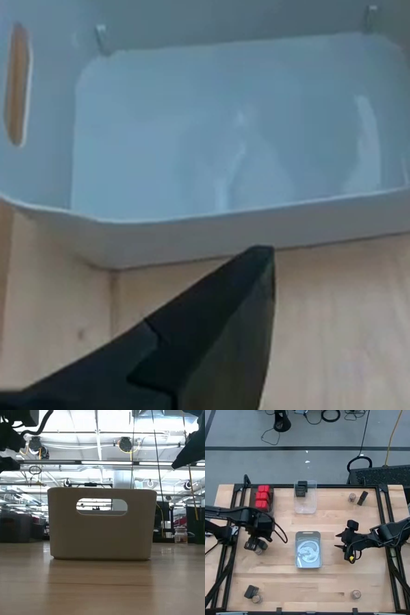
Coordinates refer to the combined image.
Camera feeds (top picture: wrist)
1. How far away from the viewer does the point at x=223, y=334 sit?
7.5 cm, roughly.
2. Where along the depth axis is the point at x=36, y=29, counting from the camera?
Estimated at 28.0 cm.
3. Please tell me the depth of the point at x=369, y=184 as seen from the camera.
About 28.8 cm.
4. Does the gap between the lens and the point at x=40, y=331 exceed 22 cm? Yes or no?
Yes
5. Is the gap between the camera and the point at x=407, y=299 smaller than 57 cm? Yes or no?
Yes
